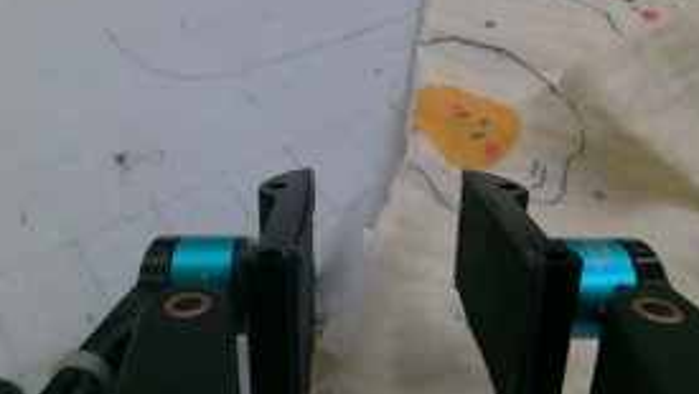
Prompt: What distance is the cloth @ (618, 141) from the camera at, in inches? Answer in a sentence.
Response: The depth of the cloth @ (618, 141) is 7.0 inches.

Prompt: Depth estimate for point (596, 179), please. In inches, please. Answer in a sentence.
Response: In this image, the depth of point (596, 179) is roughly 6.7 inches.

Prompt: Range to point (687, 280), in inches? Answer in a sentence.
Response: In this image, the depth of point (687, 280) is roughly 5.9 inches.

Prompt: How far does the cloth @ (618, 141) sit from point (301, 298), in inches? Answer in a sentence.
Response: Taking depth into account, point (301, 298) and the cloth @ (618, 141) are 5.5 inches apart.

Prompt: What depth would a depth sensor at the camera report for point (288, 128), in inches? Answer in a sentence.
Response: The estimated depth of point (288, 128) from the camera is 6.4 inches.

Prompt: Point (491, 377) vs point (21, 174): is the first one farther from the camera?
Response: no

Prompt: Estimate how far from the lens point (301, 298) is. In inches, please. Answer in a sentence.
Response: Seen from the camera, point (301, 298) lies at a depth of 3.0 inches.

